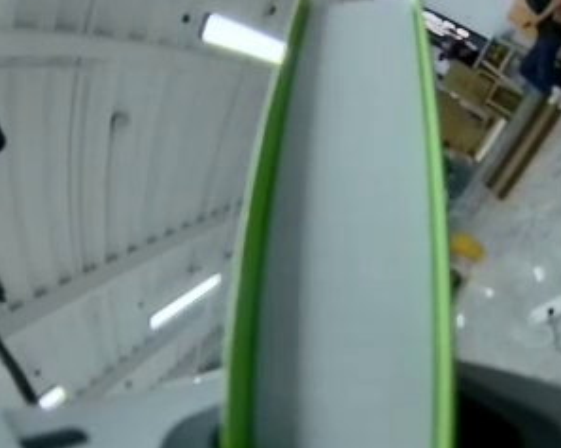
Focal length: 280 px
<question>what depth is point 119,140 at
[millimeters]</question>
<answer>2037</answer>
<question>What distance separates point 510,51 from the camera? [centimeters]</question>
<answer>217.7</answer>
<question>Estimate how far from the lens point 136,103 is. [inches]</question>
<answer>77.6</answer>
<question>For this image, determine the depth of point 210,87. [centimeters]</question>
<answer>242.9</answer>
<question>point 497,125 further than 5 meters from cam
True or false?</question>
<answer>False</answer>
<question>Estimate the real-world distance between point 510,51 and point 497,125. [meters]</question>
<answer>0.897</answer>
